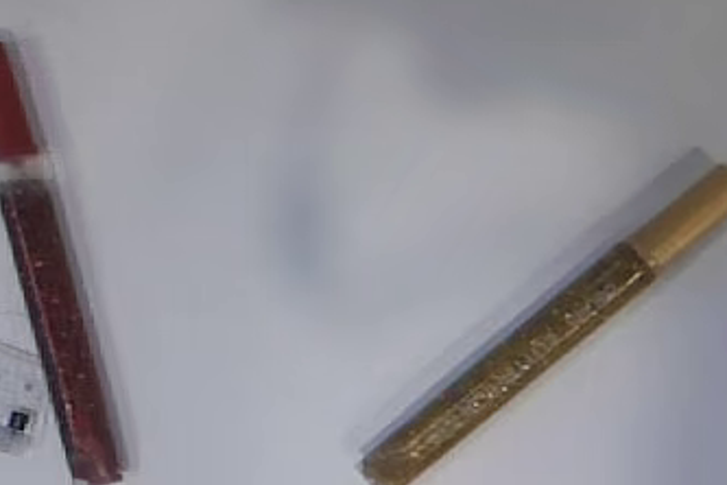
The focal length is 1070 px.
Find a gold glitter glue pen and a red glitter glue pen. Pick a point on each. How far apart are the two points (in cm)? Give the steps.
Gold glitter glue pen: pixel (640, 258), depth ~ 28.7 cm
Red glitter glue pen: pixel (25, 182), depth ~ 31.0 cm
Offset across the image ~ 17.3 cm
Depth offset = 31.0 - 28.7 = 2.3 cm
Straight-line distance = sqrt(offset across the image**2 + depth offset**2) = sqrt(17.3**2 + 2.3**2) = 17.5 cm
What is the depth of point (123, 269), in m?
0.317
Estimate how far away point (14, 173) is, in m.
0.309
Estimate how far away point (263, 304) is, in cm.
31.3
